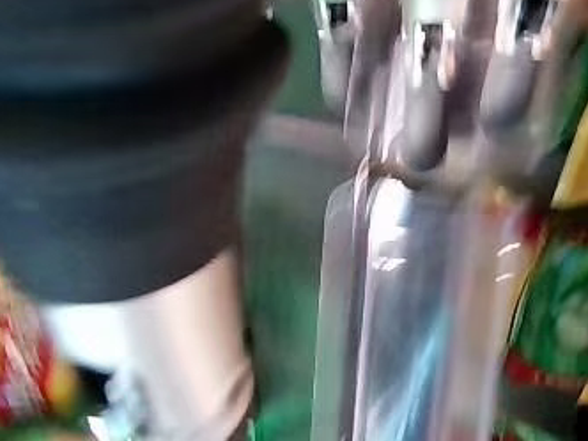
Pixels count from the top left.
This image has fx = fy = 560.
how far away is point <204, 147> from the camera in this shot
A) 5 cm B) 8 cm

B

Point <371, 119> or point <16, 165>, farther from camera?
A) point <16, 165> B) point <371, 119>

B

Looking at this photo, is point <73, 100> or point <123, 287> farther from where the picture was taken?
A) point <73, 100> B) point <123, 287>

B

how far away is point <199, 169> from the camera in this shot
A) 8 cm B) 4 cm C) 2 cm

A

How far from the camera would you say point <211, 23> is?
A) 7 cm B) 4 cm

A

